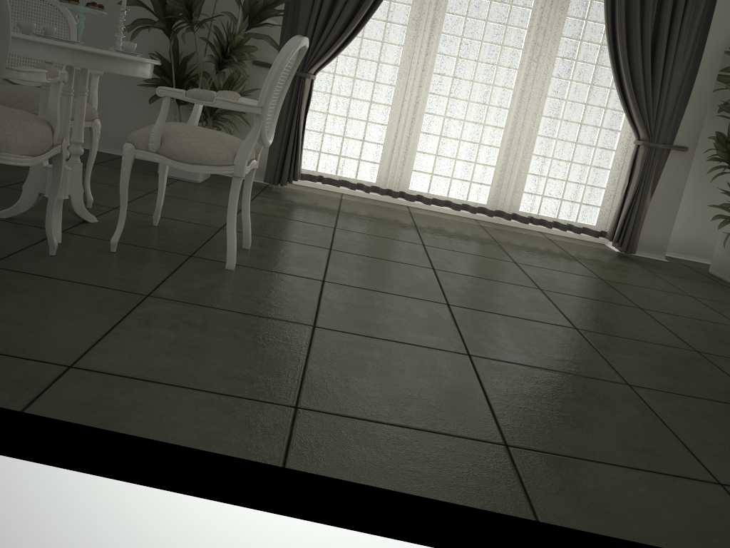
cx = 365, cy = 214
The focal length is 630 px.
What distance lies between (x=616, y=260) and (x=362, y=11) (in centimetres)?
276

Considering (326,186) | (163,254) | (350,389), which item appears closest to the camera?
(350,389)

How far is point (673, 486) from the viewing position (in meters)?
1.69

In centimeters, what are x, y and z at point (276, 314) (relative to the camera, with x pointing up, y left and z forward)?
(-37, 33, 236)

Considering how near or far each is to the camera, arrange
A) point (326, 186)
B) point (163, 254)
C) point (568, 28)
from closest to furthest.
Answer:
point (163, 254)
point (568, 28)
point (326, 186)

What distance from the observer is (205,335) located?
6.72 feet

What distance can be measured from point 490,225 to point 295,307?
3.24 meters

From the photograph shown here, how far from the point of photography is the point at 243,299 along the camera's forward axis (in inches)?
96.4

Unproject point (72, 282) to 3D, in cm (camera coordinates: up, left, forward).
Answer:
(-25, 106, 227)

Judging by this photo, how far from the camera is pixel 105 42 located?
199 inches

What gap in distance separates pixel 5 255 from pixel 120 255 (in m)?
0.43

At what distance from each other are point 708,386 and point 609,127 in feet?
9.82

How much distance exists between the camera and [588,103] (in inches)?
199

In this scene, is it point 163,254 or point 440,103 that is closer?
point 163,254

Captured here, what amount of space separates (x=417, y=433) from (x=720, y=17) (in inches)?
190

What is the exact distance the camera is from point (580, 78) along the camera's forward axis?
505 cm

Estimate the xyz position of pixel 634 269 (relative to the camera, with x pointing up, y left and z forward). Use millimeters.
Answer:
(-412, -2025, 4724)

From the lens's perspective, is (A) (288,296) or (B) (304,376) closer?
(B) (304,376)

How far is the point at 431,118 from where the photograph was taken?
5082 mm

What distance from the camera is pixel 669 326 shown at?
331cm

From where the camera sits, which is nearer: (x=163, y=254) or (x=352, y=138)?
(x=163, y=254)

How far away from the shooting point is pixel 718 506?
1636 millimetres

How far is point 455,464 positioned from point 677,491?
0.61 meters
